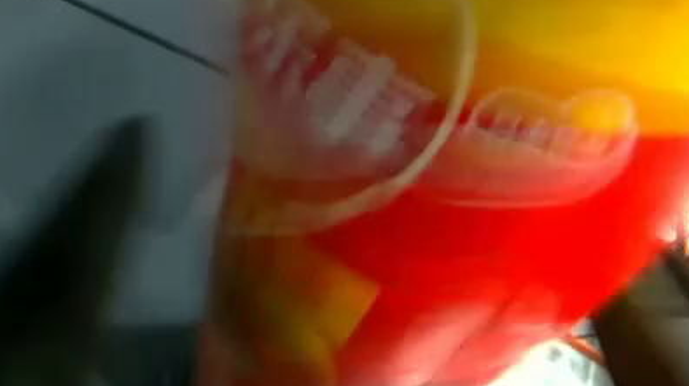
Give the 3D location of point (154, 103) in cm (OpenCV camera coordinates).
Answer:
(-9.0, -4.2, 26.7)

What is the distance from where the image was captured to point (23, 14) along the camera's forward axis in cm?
28.0

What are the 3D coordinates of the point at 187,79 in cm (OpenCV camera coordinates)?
(-7.8, -5.6, 28.3)

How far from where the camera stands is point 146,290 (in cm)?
21.3

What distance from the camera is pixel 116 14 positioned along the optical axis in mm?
296

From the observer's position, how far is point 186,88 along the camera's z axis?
27.9 cm

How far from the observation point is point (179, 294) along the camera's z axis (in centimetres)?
21.5

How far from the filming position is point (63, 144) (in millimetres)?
242

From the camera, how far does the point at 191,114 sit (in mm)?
269

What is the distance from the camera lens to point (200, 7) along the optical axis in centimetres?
31.9

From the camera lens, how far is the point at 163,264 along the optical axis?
0.725ft

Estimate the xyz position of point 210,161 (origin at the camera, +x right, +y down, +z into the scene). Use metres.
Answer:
(-0.060, -0.014, 0.256)
